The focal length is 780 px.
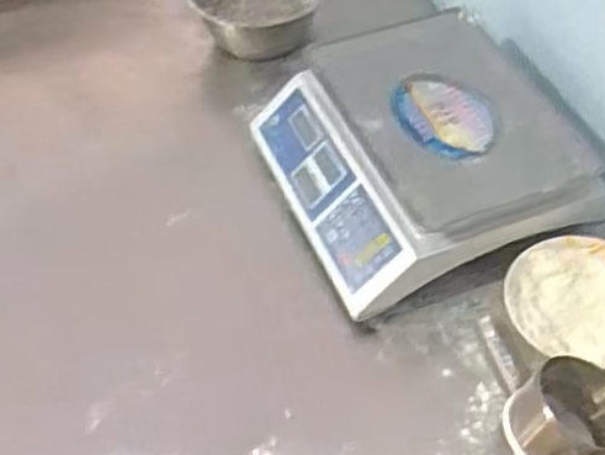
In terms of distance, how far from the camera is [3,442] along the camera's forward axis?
0.80 metres

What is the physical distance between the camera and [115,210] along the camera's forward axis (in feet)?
3.45

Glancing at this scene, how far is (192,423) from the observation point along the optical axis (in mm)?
802

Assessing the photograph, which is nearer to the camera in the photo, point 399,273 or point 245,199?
point 399,273

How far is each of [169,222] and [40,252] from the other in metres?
0.18

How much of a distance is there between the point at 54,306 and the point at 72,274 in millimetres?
55

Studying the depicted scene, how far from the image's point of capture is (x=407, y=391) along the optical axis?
0.81 meters

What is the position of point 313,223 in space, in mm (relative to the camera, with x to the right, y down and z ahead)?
(14, -3, 920)

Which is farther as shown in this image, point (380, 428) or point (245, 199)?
point (245, 199)

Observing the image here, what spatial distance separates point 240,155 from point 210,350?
286 mm

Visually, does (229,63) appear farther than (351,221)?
Yes

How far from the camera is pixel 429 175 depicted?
0.85 m

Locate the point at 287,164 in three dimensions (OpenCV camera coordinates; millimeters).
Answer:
(-16, -75, 979)

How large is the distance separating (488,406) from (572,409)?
3.36 inches

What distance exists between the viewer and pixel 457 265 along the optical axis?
0.84 metres

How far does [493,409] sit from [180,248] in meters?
0.42

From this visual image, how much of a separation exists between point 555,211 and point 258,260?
0.35 meters

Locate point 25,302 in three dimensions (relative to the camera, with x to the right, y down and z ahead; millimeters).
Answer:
(-325, 91, 960)

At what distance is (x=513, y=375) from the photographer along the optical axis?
0.78 m

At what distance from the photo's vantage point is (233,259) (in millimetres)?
950

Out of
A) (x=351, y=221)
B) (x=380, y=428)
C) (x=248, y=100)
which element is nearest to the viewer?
(x=380, y=428)

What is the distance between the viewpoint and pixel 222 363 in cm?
85.3

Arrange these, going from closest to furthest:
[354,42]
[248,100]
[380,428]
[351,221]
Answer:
1. [380,428]
2. [351,221]
3. [354,42]
4. [248,100]
